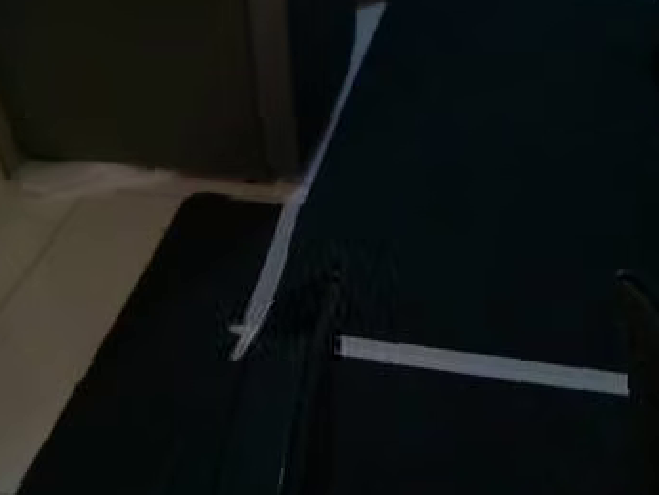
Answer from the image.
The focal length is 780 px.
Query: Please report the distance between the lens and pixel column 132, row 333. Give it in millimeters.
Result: approx. 1066 millimeters
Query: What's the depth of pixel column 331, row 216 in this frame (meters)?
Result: approx. 1.213 meters
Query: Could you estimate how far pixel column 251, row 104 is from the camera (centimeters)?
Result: approx. 118.3 centimeters
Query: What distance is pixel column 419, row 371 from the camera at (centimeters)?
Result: approx. 98.9 centimeters
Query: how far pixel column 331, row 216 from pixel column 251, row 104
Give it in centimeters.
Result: approx. 21.0 centimeters
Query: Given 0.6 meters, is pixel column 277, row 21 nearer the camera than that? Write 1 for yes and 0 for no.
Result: 0
